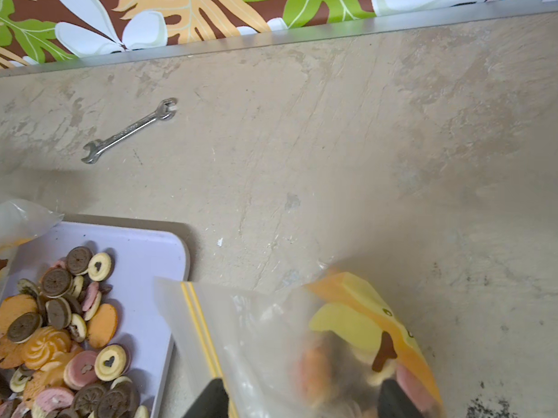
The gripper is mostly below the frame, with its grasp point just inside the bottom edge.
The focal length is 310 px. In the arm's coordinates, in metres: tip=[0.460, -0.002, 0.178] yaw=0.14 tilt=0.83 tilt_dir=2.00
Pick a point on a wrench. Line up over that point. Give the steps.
Wrench: pixel (129, 130)
Where the gripper would land: (363, 359)
Gap right in the picture ≈ -0.290 m
Gap up in the picture ≈ 0.252 m
Picture right, in the arm's axes = (cos(yaw), sin(yaw)) = (cos(0.14), sin(0.14)) = (0.990, 0.140)
Picture up, in the arm's axes = (-sin(yaw), cos(yaw)) = (-0.140, 0.990)
Move = gap right × picture right + gap up × picture up = -0.290 × (0.990, 0.140) + 0.252 × (-0.140, 0.990) = (-0.322, 0.209) m
New position = tip + move = (0.460, -0.002) + (-0.322, 0.209) = (0.138, 0.207) m
Length of the move = √((-0.322)² + 0.209²) = 0.384 m
Already lined up (within 0.02 m)? 0.384 ≥ 0.02, so no
